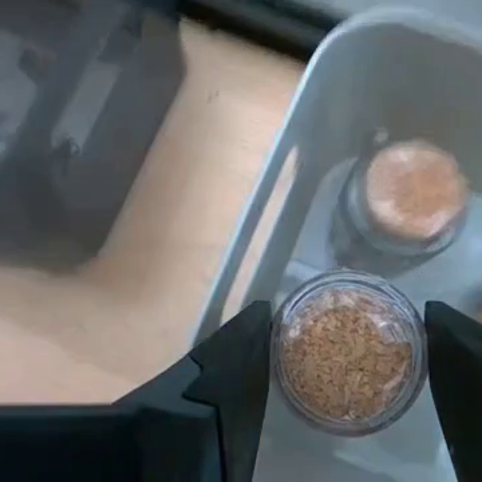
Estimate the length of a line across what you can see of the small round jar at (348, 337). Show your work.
True size ≈ 3.5 cm
Endpoints: (348, 271), (348, 435)
Size in the image = 435 − 271 = 164 px
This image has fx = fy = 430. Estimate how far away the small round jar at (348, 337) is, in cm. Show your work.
Depth = focal length × true size ÷ size in the image = 430 × 3.5 ÷ 164 = 9.2 cm
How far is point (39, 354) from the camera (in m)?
0.18
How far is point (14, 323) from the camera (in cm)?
17.8
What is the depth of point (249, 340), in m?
0.08
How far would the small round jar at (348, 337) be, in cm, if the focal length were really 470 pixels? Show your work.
Depth = focal length × true size ÷ size in the image = 470 × 3.5 ÷ 164 = 10.0 cm
